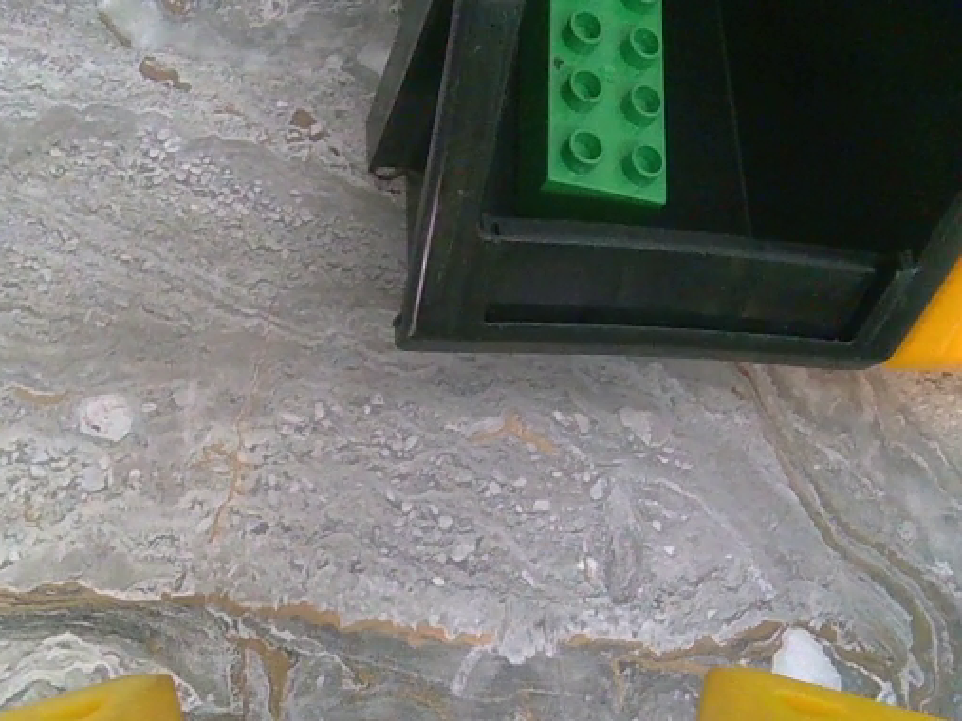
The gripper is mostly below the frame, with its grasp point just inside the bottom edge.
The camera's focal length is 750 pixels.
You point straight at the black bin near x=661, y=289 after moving 4.7cm right and 3.2cm up.
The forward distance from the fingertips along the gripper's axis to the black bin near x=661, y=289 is 8.5cm.
